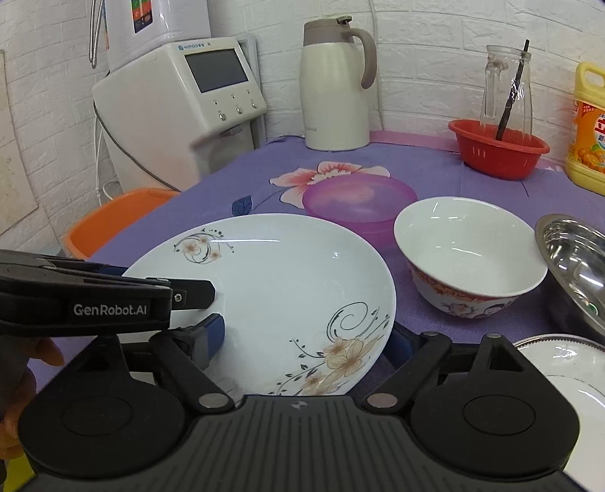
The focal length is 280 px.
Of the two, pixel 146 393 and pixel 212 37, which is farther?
pixel 212 37

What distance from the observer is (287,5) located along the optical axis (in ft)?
1.583

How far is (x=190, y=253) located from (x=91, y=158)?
0.839 meters

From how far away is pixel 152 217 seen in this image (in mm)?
362

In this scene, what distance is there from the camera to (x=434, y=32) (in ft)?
1.318

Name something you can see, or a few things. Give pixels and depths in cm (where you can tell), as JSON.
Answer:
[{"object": "white bowl", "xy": [470, 258], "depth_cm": 20.1}, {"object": "purple bowl", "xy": [358, 208], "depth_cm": 28.2}, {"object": "steel bowl", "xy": [578, 261]}]

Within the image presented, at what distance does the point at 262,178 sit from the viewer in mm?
424

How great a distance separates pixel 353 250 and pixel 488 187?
0.992 feet

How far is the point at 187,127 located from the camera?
507 millimetres

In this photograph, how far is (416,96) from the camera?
50.1 centimetres

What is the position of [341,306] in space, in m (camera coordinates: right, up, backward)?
(0.020, -0.032, -0.148)

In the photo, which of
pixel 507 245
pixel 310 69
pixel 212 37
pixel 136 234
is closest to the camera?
pixel 507 245

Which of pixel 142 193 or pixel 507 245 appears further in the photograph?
pixel 142 193

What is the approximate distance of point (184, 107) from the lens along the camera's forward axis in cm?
48.1

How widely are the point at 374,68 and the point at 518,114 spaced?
0.831 feet

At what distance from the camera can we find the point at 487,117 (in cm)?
35.0

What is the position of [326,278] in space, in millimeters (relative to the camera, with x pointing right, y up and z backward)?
(14, -18, -163)

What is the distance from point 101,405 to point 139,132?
2.316ft
